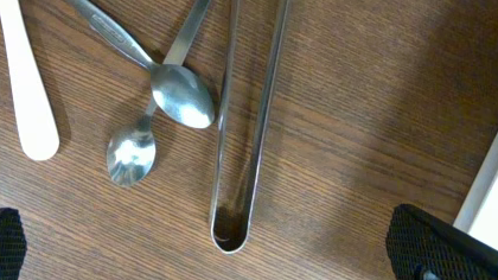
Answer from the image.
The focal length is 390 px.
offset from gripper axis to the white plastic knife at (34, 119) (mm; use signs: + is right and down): (-101, +41)
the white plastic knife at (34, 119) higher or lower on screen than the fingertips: higher
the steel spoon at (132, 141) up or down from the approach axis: down
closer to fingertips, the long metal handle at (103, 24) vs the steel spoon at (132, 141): steel spoon
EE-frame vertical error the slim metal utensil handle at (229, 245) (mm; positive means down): +111
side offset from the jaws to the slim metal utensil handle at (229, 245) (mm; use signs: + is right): +13
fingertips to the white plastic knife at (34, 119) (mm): 164
